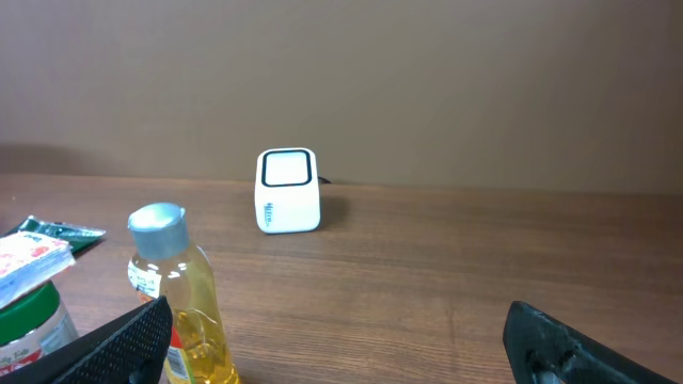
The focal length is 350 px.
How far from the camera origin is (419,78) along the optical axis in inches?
21.59

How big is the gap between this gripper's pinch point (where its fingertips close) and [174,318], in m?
0.161

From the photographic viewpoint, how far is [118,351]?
7.3 cm

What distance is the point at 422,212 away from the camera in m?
0.538

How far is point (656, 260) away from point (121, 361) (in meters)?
0.555

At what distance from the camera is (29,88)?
2.130 feet

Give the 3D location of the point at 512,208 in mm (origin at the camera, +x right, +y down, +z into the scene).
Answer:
(275, 27, 542)

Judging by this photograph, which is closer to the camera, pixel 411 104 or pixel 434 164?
pixel 411 104

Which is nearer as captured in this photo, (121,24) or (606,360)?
(606,360)

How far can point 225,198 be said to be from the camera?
599 mm

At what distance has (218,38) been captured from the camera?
563mm

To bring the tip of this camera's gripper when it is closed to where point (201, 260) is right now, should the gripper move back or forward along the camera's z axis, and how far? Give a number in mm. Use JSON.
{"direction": "forward", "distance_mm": 127}

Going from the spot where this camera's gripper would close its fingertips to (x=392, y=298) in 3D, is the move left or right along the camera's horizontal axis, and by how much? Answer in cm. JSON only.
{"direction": "right", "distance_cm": 5.8}

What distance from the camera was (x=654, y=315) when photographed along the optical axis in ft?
1.110

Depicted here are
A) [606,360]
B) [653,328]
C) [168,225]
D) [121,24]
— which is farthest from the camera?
[121,24]

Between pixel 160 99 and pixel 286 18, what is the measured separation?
10.92 inches

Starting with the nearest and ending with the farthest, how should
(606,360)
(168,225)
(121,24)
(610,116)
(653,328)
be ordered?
(606,360) → (168,225) → (653,328) → (610,116) → (121,24)

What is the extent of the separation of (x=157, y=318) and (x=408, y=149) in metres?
0.553

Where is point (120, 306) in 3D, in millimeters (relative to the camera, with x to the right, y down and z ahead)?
(-233, 123, 366)

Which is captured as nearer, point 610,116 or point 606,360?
point 606,360

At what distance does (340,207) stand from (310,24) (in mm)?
291

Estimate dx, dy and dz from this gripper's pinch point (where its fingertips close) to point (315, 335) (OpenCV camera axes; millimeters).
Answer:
(-21, 102, 233)

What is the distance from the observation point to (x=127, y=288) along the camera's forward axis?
393 millimetres

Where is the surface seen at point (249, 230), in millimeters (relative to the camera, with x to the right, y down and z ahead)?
(-128, 58, 501)

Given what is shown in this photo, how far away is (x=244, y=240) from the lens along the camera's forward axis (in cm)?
48.0

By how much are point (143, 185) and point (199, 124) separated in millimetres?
164

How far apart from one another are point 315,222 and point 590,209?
1.401 ft
